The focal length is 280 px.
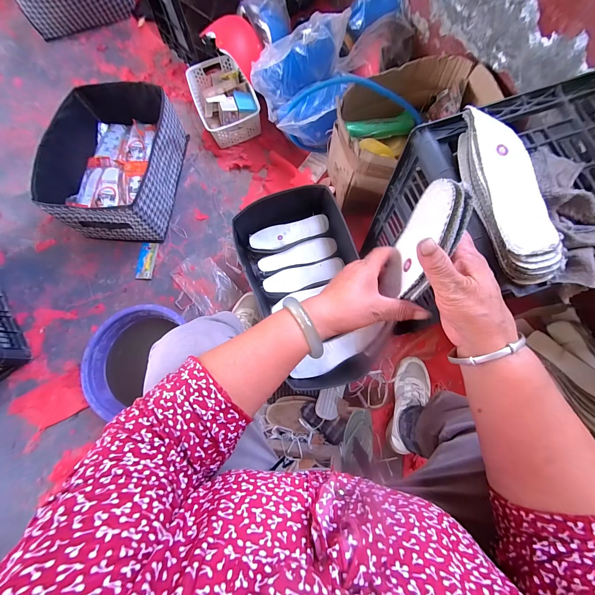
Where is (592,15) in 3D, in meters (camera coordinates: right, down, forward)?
(0.522, -0.498, 0.488)

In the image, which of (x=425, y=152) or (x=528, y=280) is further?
(x=425, y=152)

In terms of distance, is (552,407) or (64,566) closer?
(64,566)

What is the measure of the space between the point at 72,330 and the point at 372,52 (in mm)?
1197

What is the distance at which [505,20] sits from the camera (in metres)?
0.62

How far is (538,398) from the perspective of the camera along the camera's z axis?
233 millimetres

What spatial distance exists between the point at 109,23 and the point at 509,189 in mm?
1729

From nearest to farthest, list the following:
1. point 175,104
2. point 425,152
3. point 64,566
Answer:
point 64,566 < point 425,152 < point 175,104

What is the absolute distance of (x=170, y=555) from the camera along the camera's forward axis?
19.1 centimetres

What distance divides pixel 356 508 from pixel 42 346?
1021mm

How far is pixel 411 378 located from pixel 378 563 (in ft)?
1.93

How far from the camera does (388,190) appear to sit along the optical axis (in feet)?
1.76

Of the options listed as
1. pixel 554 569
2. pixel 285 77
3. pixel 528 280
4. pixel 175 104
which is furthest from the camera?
pixel 175 104

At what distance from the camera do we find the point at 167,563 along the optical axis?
0.608 ft

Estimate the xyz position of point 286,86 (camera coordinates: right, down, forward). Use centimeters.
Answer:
(-3.1, -58.2, 76.0)

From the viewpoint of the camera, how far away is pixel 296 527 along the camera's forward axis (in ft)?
0.74

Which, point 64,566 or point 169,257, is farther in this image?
point 169,257

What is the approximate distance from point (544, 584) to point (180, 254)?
37.47 inches

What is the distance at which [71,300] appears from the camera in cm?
88.6

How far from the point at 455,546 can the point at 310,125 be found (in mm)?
935

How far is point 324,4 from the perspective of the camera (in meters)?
1.15

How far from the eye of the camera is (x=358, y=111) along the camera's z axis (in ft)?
2.33

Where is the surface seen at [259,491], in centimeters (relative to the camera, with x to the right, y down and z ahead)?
(-3.4, 17.5, 24.8)
